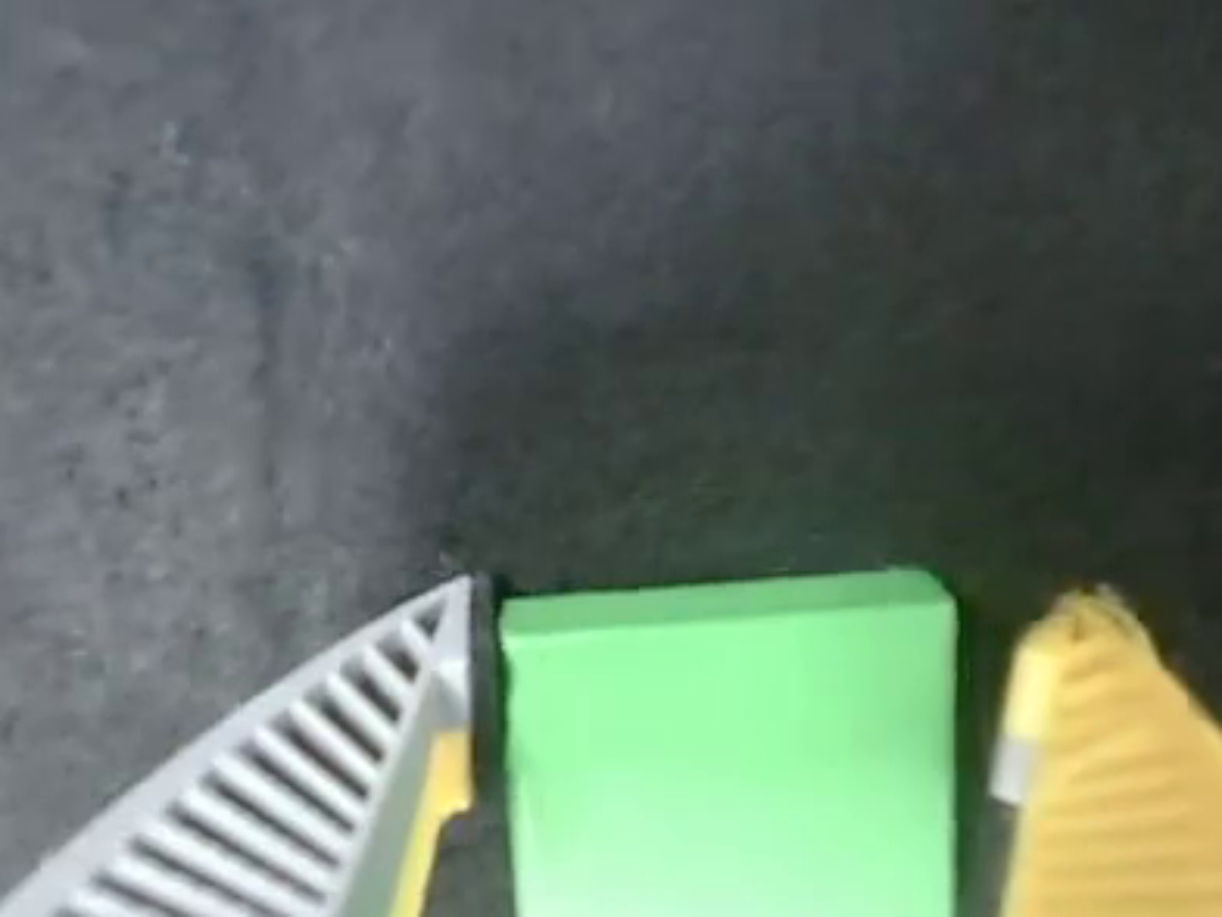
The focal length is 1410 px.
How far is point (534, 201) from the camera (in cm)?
12.4
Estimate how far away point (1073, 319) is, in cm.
12.6
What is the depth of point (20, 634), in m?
0.137
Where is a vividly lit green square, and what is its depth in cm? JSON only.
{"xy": [731, 796], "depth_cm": 12.7}
